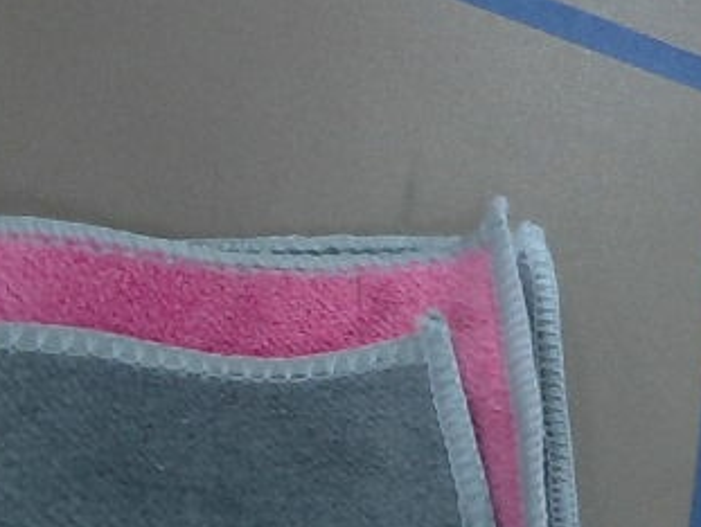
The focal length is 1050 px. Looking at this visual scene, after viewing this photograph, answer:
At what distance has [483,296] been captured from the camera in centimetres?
21.7

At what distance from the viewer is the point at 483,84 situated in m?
0.25

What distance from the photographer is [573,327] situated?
24.2 centimetres

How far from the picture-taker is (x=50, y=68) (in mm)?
230

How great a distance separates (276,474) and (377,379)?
0.087 ft

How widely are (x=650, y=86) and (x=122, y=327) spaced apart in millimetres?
148

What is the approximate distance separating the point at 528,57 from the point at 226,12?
75mm

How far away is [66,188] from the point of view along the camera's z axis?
0.22 metres

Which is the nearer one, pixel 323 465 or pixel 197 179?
pixel 323 465

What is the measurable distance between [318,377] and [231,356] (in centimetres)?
1.7

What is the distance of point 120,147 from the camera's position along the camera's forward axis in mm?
229

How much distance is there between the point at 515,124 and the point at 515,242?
0.04 metres

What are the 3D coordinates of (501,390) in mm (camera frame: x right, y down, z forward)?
(30, 26, 210)

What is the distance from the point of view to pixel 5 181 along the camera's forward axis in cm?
22.2

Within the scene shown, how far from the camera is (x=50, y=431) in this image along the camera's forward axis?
0.20 m

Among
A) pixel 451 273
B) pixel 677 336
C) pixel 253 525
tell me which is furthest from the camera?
pixel 677 336

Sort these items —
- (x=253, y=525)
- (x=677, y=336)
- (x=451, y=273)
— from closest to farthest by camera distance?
(x=253, y=525), (x=451, y=273), (x=677, y=336)

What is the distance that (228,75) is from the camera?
0.24 m

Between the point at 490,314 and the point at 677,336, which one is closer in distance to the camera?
the point at 490,314

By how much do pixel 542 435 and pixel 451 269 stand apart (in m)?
0.04

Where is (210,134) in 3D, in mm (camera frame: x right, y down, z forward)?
(-30, -28, 234)

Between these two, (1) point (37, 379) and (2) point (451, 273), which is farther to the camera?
(2) point (451, 273)

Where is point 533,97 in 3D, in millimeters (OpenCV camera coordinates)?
(45, -41, 257)
